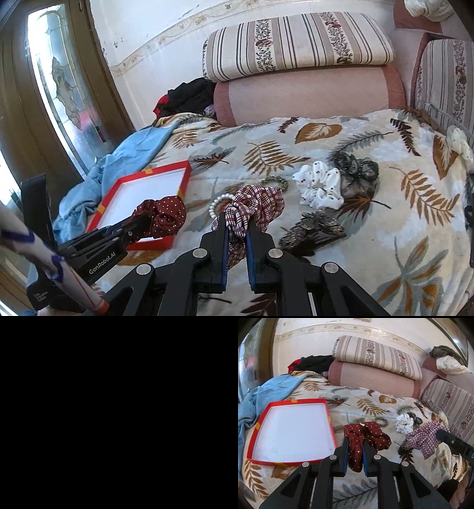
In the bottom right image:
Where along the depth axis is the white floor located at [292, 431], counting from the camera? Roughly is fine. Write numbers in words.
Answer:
Twenty-two centimetres.
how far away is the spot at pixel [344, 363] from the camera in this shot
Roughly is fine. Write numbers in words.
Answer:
Fifty-eight centimetres.
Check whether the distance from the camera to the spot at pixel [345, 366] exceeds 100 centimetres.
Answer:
No.
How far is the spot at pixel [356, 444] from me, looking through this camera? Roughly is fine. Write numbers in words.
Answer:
Ten centimetres.
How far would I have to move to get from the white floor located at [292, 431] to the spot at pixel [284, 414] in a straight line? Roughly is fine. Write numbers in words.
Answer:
Ten centimetres.
